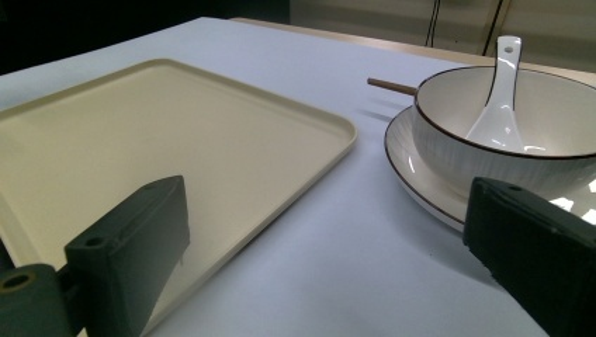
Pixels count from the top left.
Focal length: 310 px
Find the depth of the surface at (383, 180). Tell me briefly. Looks like 24.5 centimeters.
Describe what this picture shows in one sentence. A robot gripper's dark fingers reach over a white table holding an empty cream tray and, to the right, a white bowl with a spoon in it resting on a plate.
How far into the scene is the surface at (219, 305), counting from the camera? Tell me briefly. Around 17.5 centimeters.
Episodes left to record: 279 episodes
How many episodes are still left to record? 279 episodes
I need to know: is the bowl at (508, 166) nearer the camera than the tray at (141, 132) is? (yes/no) Yes
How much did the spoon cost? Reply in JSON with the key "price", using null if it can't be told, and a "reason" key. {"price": null, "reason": "The photo doesn't show what the spoon cost."}
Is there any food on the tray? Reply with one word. No
